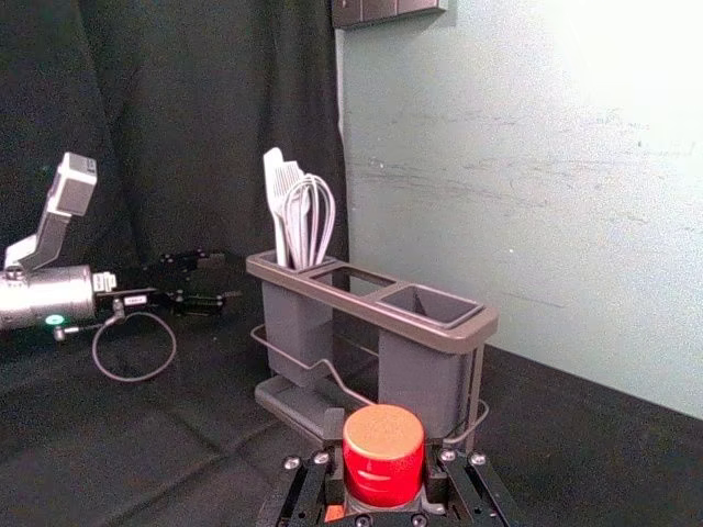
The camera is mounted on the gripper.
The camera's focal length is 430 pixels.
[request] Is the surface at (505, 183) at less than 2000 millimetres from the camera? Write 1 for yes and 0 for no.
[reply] 1
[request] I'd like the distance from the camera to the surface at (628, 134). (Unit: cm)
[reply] 65.5 centimetres.
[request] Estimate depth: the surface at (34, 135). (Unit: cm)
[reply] 73.0 centimetres.
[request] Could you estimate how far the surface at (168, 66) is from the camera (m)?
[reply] 0.811 metres.
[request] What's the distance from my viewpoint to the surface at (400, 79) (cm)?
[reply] 89.3 centimetres.
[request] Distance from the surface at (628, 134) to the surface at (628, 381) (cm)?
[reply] 41.9 centimetres.
